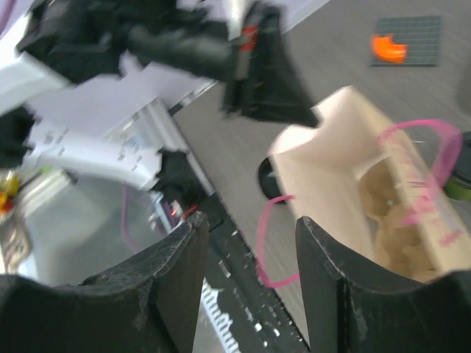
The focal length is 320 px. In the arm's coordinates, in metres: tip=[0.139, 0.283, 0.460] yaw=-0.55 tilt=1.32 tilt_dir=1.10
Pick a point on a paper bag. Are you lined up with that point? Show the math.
Paper bag: at (353, 178)
Where the gripper would land if lowered straight down: (331, 297)
Offset right in the picture ~ 0.061 m
Offset up in the picture ~ 0.180 m
Picture right, in the arm's axes = (cos(yaw), sin(yaw)) = (cos(-0.55), sin(-0.55)) = (0.853, -0.523)
Picture up, in the arm's axes = (-sin(yaw), cos(yaw)) = (0.523, 0.853)
Move = offset right * picture right + offset up * picture up = 0.061 * (0.853, -0.523) + 0.180 * (0.523, 0.853) = (0.146, 0.122) m
Target = tip + move = (0.139, 0.283) + (0.146, 0.122) = (0.285, 0.405) m
Length of the move = sqrt(0.146**2 + 0.122**2) = 0.190 m
Lined up (within 0.02 m)? 0.190 >= 0.02, so no
